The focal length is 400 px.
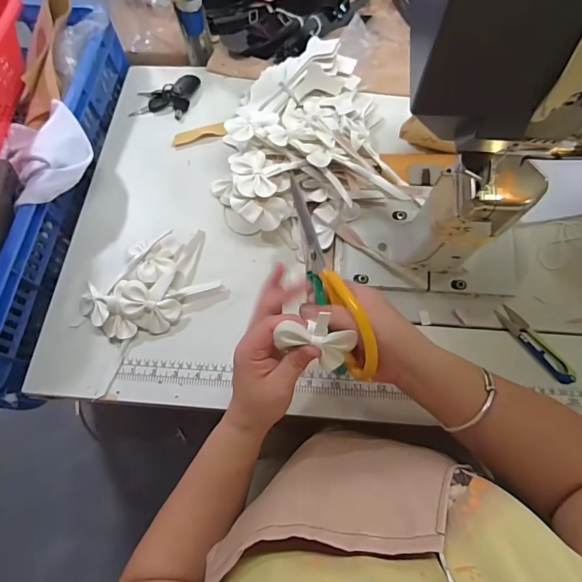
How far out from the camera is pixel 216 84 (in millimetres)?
637

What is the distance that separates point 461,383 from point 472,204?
0.494ft

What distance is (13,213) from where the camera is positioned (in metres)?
0.488

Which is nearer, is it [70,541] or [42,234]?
[42,234]

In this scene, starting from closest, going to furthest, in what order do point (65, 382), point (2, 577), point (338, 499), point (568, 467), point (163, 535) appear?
point (338, 499) < point (568, 467) < point (163, 535) < point (65, 382) < point (2, 577)

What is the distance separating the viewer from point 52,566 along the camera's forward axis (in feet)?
3.399

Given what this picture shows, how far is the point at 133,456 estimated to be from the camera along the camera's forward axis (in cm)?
105.2

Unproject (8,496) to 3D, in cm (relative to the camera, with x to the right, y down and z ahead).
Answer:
(-74.8, 54.5, 107.1)

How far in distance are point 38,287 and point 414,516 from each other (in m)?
0.509

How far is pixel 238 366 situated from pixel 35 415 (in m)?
1.055

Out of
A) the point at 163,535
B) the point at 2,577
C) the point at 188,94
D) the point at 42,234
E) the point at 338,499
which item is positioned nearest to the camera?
the point at 338,499

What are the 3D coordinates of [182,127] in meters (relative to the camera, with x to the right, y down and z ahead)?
(-0.162, -0.243, 0.603)

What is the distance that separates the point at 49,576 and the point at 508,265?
127.6 cm

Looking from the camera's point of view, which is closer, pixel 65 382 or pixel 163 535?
pixel 163 535

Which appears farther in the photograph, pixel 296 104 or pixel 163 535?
pixel 296 104

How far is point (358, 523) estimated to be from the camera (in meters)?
0.268

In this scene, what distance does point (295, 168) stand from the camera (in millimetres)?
490

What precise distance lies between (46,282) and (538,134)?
0.567 meters

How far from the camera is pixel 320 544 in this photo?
249mm

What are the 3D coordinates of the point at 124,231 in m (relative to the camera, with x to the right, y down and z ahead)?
(-0.223, -0.080, 0.542)

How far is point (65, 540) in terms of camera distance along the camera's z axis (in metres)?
1.059

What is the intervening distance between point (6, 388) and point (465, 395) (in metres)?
0.514

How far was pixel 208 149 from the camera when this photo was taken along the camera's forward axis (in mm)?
586
